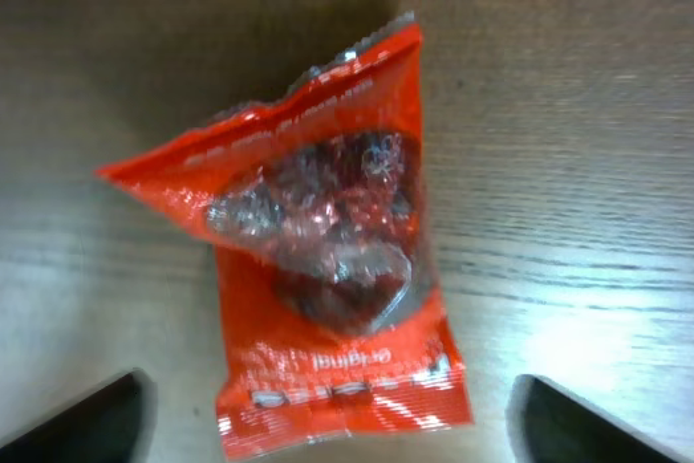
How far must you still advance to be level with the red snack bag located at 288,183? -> approximately 0.048 m
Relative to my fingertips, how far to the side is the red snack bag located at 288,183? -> 0.012 m left
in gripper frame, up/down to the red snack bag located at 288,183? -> 0.033 m up
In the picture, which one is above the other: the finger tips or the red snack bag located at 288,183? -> the red snack bag located at 288,183
